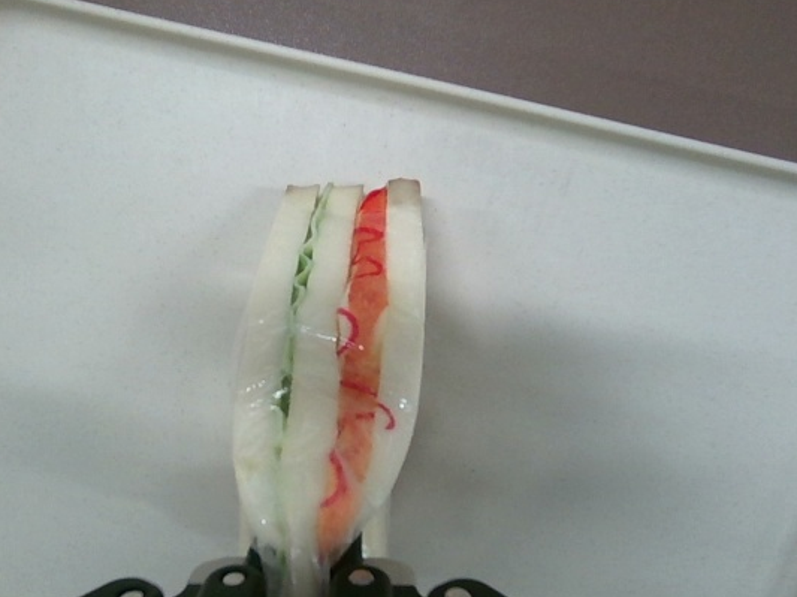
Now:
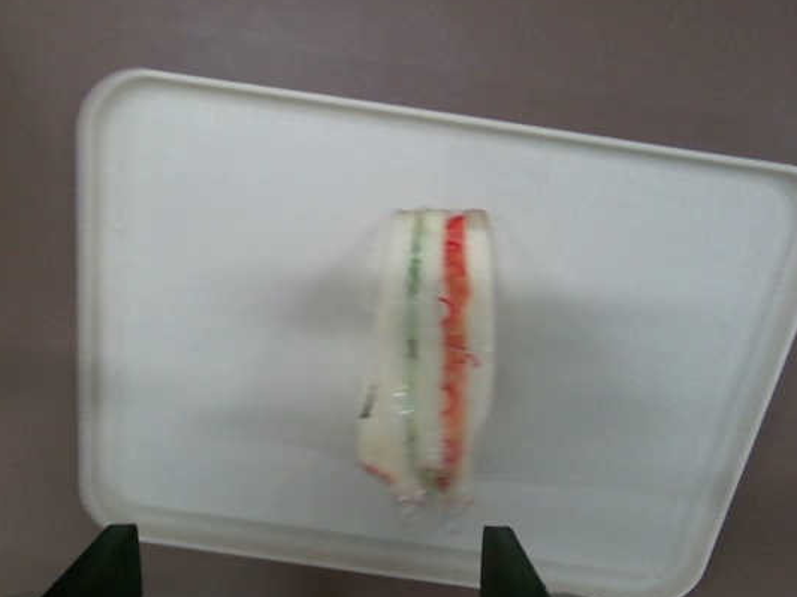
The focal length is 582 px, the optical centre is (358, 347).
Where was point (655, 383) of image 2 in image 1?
[701, 480]
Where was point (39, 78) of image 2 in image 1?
out of view
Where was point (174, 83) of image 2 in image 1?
[48, 10]
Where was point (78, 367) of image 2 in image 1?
out of view
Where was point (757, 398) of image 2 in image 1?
out of view
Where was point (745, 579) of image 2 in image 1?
out of view
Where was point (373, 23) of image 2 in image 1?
out of view
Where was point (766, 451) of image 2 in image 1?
out of view
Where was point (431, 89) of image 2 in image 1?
[411, 45]
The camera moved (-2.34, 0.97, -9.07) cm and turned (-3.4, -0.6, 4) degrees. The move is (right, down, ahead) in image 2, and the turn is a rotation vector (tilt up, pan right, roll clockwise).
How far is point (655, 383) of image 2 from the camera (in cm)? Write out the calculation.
Same point in image 1: (701, 480)
Lens distortion: small
With the camera's turn undone = (701, 480) rotated by (3.4, 0.6, -4) degrees = (713, 421)
Parallax in x = 713 - 655 = 58 px
Pixels from centre = 713 - 358 = 355 px
Depth = (focal length · move right - pixels from centre · move ahead) / parallax = (582 · (-2.34) - 355 · (-9.07)) / 58 = (-1361.88 - (-3219.85)) / 58 = 1857.97 / 58 = 32.0 cm
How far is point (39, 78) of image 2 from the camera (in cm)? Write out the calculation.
Same point in image 1: out of view, so can't triangulate
Estimated depth ≈ 28.9 cm
